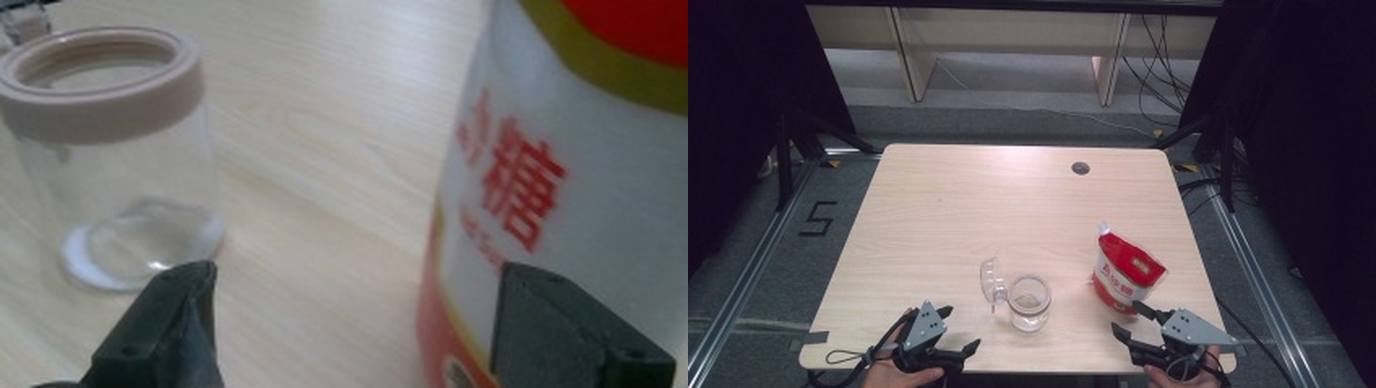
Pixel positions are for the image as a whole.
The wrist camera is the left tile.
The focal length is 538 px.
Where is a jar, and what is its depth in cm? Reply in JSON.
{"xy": [122, 152], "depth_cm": 19.9}
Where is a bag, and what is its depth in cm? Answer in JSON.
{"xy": [634, 152], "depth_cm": 9.3}
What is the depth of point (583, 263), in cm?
9.1
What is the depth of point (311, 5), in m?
0.544
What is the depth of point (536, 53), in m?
0.103
